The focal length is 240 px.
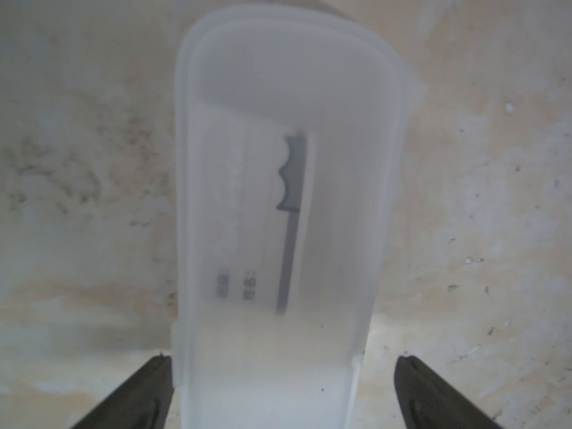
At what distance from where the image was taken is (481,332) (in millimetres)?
124

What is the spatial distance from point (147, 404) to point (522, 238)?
16.8cm

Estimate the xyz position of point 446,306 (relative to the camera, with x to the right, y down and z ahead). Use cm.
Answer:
(7.7, 4.2, 11.7)

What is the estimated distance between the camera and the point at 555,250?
121 millimetres

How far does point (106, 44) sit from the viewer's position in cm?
7.3

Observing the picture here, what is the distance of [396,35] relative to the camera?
0.289ft

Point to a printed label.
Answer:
(252,222)

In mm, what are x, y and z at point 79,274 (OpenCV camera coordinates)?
(-76, 21, 84)

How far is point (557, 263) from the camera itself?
0.123 metres

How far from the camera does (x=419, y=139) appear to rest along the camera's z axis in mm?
97

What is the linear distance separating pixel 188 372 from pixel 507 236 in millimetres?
154

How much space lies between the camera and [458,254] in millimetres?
112

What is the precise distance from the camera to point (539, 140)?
10.7cm

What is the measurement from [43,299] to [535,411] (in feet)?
0.865

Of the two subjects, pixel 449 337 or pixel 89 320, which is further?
pixel 449 337

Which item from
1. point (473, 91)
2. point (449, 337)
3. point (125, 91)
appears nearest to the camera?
point (125, 91)

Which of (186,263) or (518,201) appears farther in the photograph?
(518,201)

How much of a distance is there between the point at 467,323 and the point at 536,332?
46 mm
